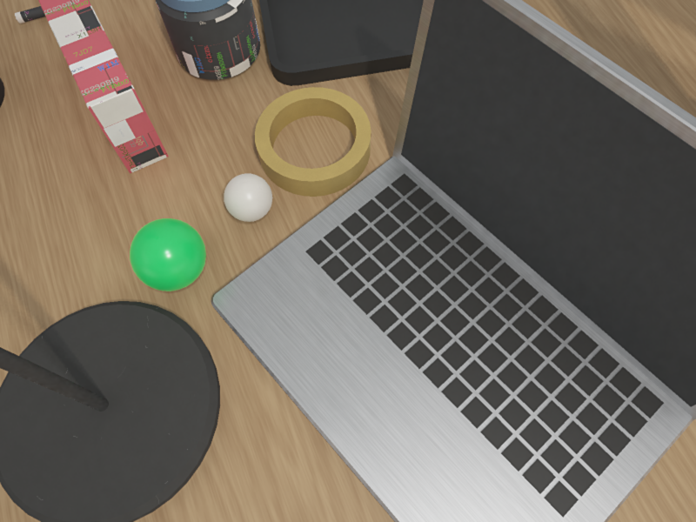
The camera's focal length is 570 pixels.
distant one of the ball at pixel (248, 197), the spot at pixel (90, 445) ... the ball at pixel (248, 197)
the spot at pixel (154, 479) distance from lens ... 0.386 m
the box at pixel (103, 83) range from camera ... 0.444 m
camera depth of the spot at pixel (614, 336) ... 0.416 m
the spot at pixel (614, 336) → the ball at pixel (248, 197) length ... 0.295 m
farther target (the spot at pixel (53, 428), the spot at pixel (83, 32)) ... the spot at pixel (83, 32)
